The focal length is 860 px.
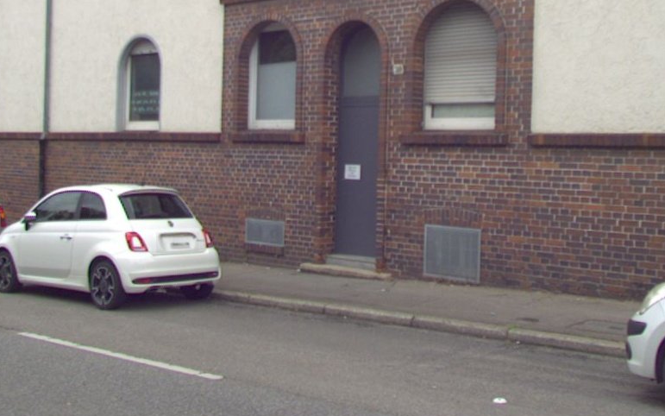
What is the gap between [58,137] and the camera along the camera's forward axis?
1758cm

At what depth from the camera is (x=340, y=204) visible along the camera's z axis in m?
13.3

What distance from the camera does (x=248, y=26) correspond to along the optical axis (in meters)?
13.9

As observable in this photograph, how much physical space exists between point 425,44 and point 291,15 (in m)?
2.48

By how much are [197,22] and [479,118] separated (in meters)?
5.83

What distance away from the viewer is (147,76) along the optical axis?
16172mm

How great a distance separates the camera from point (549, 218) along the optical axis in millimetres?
10656

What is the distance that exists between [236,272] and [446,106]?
4140 mm

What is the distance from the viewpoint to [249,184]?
14087mm

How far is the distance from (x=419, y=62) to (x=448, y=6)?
0.85 metres

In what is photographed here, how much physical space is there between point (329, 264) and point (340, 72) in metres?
2.85

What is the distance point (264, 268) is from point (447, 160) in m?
3.92

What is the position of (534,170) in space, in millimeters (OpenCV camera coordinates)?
(2517, -465, 10823)

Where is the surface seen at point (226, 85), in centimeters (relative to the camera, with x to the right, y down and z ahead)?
(-180, -200, 1437)

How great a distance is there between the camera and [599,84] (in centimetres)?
1028

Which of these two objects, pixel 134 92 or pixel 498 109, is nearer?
pixel 498 109

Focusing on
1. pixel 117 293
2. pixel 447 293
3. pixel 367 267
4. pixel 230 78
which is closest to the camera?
pixel 117 293

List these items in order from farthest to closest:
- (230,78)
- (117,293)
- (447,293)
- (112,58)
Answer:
(112,58)
(230,78)
(447,293)
(117,293)

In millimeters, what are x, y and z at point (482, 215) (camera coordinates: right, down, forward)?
(1961, 92, 11308)

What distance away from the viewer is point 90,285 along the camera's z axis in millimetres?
10495

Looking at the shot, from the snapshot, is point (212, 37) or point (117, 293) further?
point (212, 37)

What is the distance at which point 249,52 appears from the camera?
46.6ft
